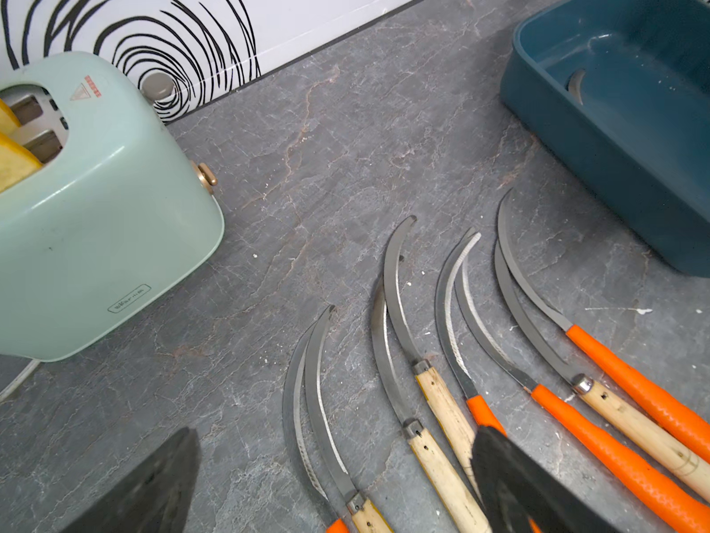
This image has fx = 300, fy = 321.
Along the camera's viewing axis, the point at x=215, y=110 is 41 cm out.
Measured point to point, the point at x=486, y=36 and the point at x=441, y=344 are 46 cm apart.
Comparing how far the point at x=441, y=344 and the point at x=486, y=36 are from the camera, the farther is the point at x=486, y=36.
Checking the point at x=255, y=285 against the point at x=419, y=36, the farther from the camera turns out to be the point at x=419, y=36.
Seen from the camera, of the point at x=412, y=74 and the point at x=76, y=84 the further one is the point at x=412, y=74.
